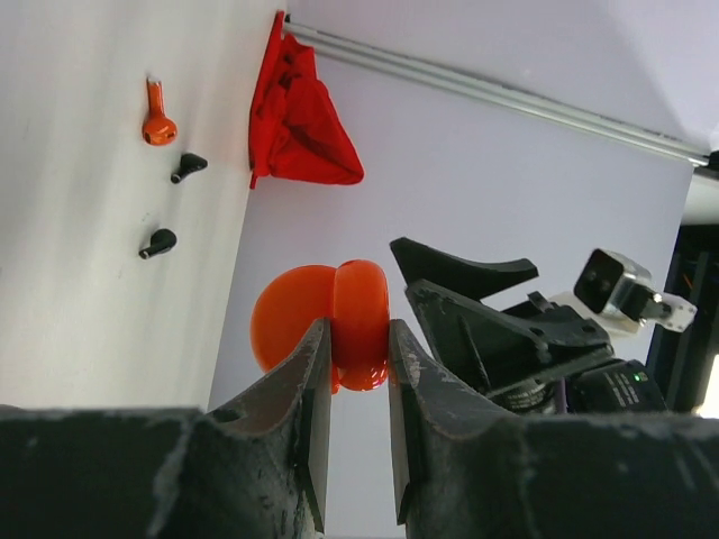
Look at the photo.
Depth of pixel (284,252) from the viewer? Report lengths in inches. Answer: 32 in
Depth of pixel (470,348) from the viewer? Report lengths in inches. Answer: 10 in
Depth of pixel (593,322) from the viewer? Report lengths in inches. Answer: 10 in
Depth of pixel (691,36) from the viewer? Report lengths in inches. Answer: 24 in
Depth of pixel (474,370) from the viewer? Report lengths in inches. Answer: 10 in
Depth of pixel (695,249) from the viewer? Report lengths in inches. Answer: 83 in
